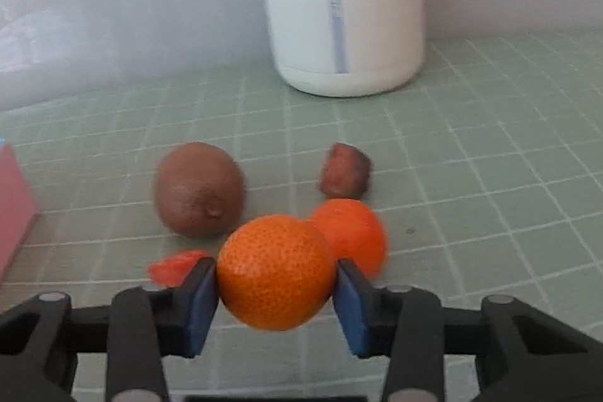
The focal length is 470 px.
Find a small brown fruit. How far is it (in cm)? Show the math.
Location: (346, 171)
Edges: (322, 168), (369, 179)
Span in pixels = sqrt((369 - 322)**2 + (179 - 168)**2) = 48 px
Physical span ~ 2.5 cm
Distance = focal length * physical span / span in pixels = 470 * 2.5 / 48 = 24.5 cm
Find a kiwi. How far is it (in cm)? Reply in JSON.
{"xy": [200, 189], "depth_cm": 22.2}
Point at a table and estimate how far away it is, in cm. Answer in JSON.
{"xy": [570, 171], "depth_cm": 24.1}
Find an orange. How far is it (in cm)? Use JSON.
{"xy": [275, 272], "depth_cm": 11.5}
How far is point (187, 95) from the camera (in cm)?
40.2
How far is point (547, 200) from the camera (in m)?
0.226
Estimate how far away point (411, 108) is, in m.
0.329
